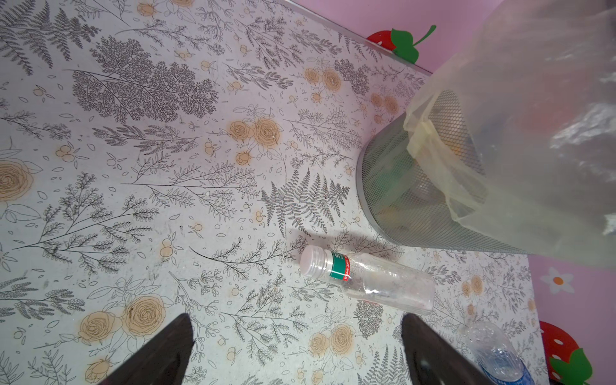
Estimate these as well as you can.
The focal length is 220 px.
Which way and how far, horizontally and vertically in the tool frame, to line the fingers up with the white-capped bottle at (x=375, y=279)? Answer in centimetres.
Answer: 9.8 cm to the right / 12.6 cm down
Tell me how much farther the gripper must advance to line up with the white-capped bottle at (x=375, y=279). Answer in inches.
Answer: 5.7 in
